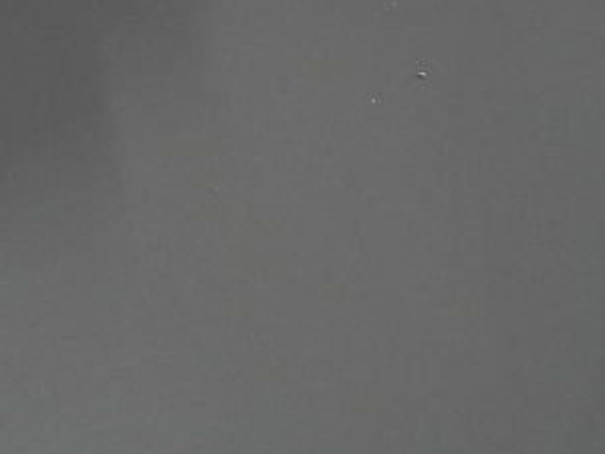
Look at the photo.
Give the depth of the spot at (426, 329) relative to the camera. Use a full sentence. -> In this image, the depth of the spot at (426, 329) is roughly 36.3 centimetres.
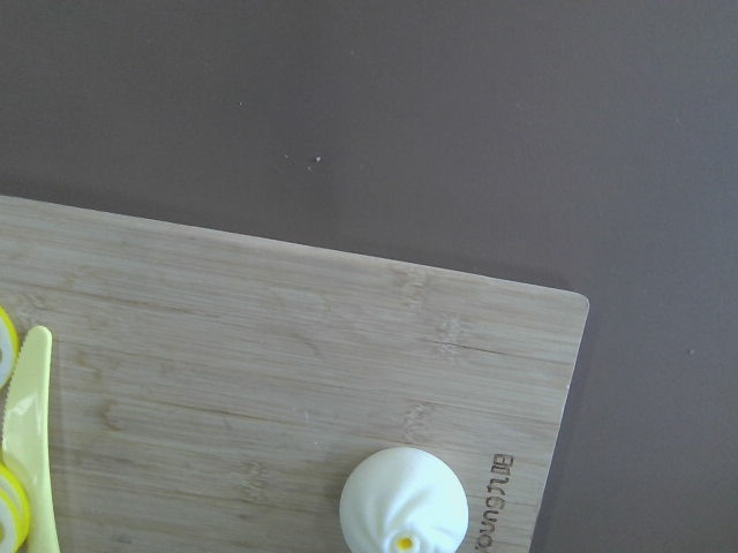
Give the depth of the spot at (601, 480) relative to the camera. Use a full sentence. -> In this image, the depth of the spot at (601, 480) is roughly 24.7 centimetres.
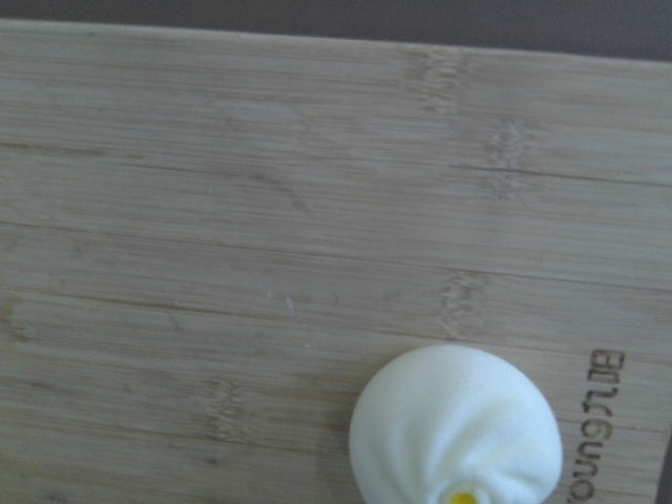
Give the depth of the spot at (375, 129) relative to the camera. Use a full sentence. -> In this image, the depth of the spot at (375, 129) is roughly 15.0 centimetres.
